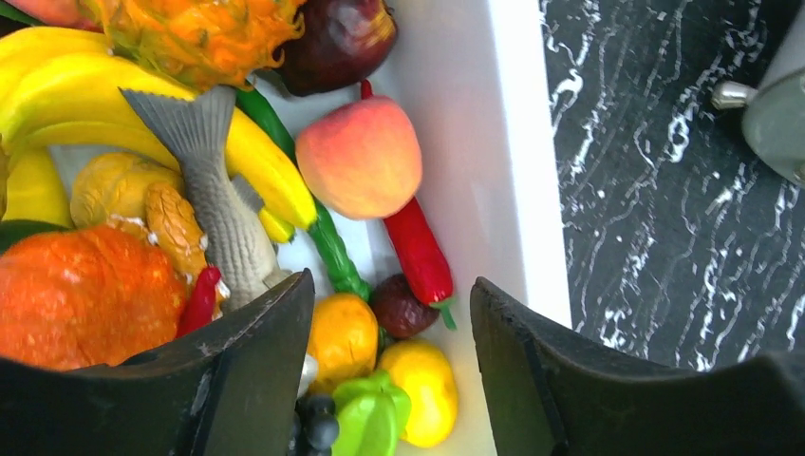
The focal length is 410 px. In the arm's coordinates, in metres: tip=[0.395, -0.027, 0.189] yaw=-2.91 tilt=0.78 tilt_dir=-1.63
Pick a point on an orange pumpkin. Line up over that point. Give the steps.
Orange pumpkin: at (90, 284)
Going straight down, the gripper lands at: (336, 231)
Gap right in the image: about -0.112 m
Gap up in the image: about -0.003 m
Image right, in the arm's axes = (cos(yaw), sin(yaw)) = (cos(-2.91), sin(-2.91)) = (-0.973, -0.230)
Image up, in the arm's axes = (-sin(yaw), cos(yaw)) = (0.230, -0.973)
Move = gap right * image right + gap up * image up = -0.112 * (-0.973, -0.230) + (-0.003) * (0.230, -0.973) = (0.108, 0.029) m
Goal = tip + move = (0.395, -0.027) + (0.108, 0.029) = (0.503, 0.002) m
Length of the move = sqrt(0.108^2 + 0.029^2) = 0.112 m
Already lined up (within 0.02 m)? 0.112 >= 0.02, so no
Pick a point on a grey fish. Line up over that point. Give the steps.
Grey fish: at (188, 123)
Going straight down, the gripper lands at: (336, 231)
Gap right in the image: about -0.085 m
Gap up in the image: about 0.067 m
Image right, in the arm's axes = (cos(yaw), sin(yaw)) = (cos(-2.91), sin(-2.91)) = (-0.973, -0.230)
Image up, in the arm's axes = (-sin(yaw), cos(yaw)) = (0.230, -0.973)
Move = gap right * image right + gap up * image up = -0.085 * (-0.973, -0.230) + 0.067 * (0.230, -0.973) = (0.098, -0.046) m
Goal = tip + move = (0.395, -0.027) + (0.098, -0.046) = (0.493, -0.073) m
Length of the move = sqrt(0.098^2 + (-0.046)^2) = 0.108 m
Already lined up (within 0.02 m)? 0.108 >= 0.02, so no
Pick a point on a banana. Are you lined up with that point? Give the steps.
Banana: at (68, 92)
Going straight down, the gripper lands at: (336, 231)
Gap right in the image: about -0.133 m
Gap up in the image: about 0.079 m
Image right, in the arm's axes = (cos(yaw), sin(yaw)) = (cos(-2.91), sin(-2.91)) = (-0.973, -0.230)
Image up, in the arm's axes = (-sin(yaw), cos(yaw)) = (0.230, -0.973)
Move = gap right * image right + gap up * image up = -0.133 * (-0.973, -0.230) + 0.079 * (0.230, -0.973) = (0.148, -0.046) m
Goal = tip + move = (0.395, -0.027) + (0.148, -0.046) = (0.543, -0.073) m
Length of the move = sqrt(0.148^2 + (-0.046)^2) = 0.155 m
Lined up (within 0.02 m)? 0.155 >= 0.02, so no
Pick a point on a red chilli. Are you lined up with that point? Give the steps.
Red chilli: at (423, 261)
Going straight down, the gripper lands at: (336, 231)
Gap right in the image: about 0.053 m
Gap up in the image: about -0.018 m
Image right, in the arm's axes = (cos(yaw), sin(yaw)) = (cos(-2.91), sin(-2.91)) = (-0.973, -0.230)
Image up, in the arm's axes = (-sin(yaw), cos(yaw)) = (0.230, -0.973)
Move = gap right * image right + gap up * image up = 0.053 * (-0.973, -0.230) + (-0.018) * (0.230, -0.973) = (-0.056, 0.005) m
Goal = tip + move = (0.395, -0.027) + (-0.056, 0.005) = (0.339, -0.022) m
Length of the move = sqrt((-0.056)^2 + 0.005^2) = 0.056 m
Lined up (within 0.02 m)? 0.056 >= 0.02, so no
